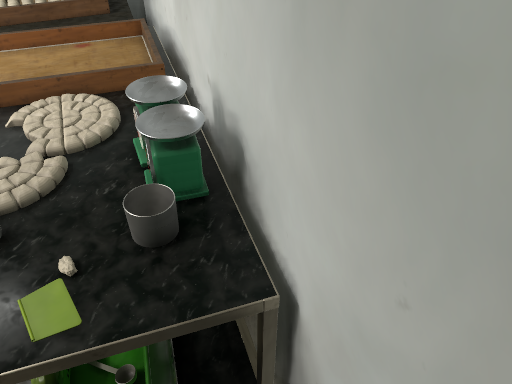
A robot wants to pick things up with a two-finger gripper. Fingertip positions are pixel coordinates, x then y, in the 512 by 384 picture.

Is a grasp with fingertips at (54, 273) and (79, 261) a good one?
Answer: Yes

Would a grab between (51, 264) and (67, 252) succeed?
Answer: No

